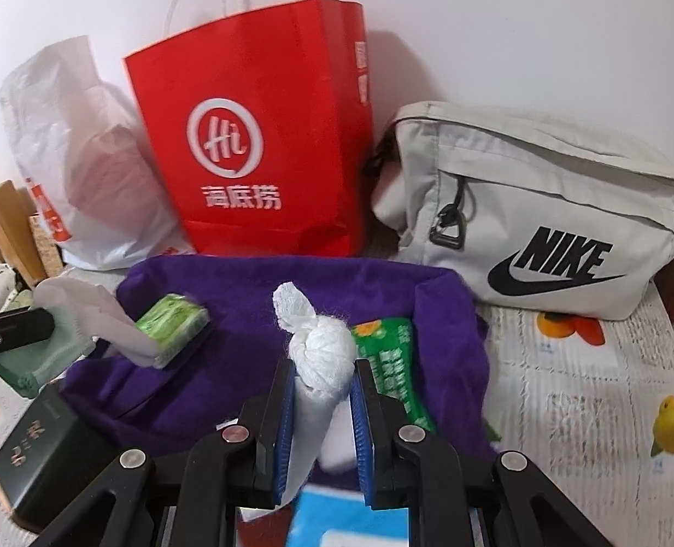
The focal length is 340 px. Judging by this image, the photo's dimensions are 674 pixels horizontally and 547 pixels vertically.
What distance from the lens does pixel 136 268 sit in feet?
1.134

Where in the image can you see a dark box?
[37,453]

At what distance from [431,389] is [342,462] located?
0.085m

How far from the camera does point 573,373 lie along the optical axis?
240mm

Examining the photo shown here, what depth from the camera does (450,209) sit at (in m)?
0.278

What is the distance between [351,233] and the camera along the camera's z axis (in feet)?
1.108

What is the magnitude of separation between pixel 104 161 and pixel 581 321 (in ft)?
1.855

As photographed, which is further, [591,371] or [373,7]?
[373,7]

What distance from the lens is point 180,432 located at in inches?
9.13

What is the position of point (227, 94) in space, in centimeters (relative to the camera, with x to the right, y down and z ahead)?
(-9.7, -16.2, 26.1)

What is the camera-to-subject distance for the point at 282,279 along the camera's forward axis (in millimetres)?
336

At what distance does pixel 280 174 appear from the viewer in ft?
0.993

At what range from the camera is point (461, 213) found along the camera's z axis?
27.5cm

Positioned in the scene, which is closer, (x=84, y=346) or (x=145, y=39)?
(x=84, y=346)

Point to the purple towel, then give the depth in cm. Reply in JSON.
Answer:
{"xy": [240, 305], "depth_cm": 33.4}

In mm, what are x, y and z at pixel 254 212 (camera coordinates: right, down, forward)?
(-86, -64, 342)

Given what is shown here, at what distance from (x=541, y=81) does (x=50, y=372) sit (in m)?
0.507

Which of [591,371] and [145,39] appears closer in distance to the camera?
[591,371]

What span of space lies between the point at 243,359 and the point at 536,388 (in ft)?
0.846
